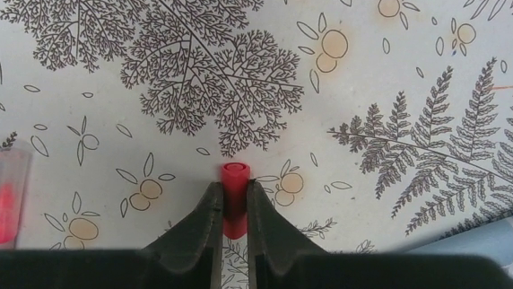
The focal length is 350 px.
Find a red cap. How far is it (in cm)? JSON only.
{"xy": [235, 180], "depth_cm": 14.4}
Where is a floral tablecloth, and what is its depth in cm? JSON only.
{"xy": [383, 61], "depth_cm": 13.8}
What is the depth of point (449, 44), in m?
0.137
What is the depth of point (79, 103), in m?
0.138
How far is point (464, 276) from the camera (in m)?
0.033
